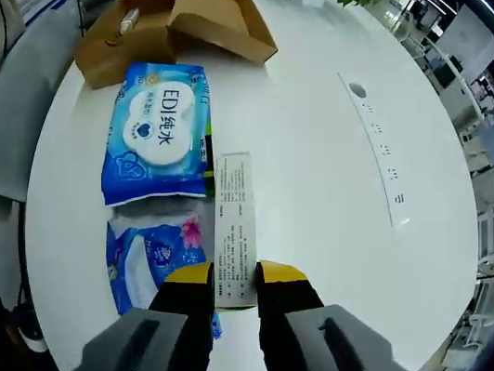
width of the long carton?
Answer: 1.0 in.
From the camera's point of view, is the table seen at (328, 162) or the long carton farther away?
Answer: The table.
